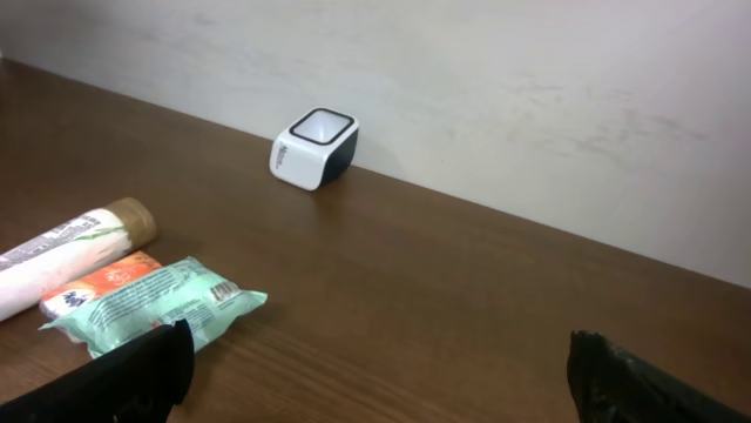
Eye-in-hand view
Determine whether the teal packet or the cream tube is closer to the gripper's fingertip.
The teal packet.
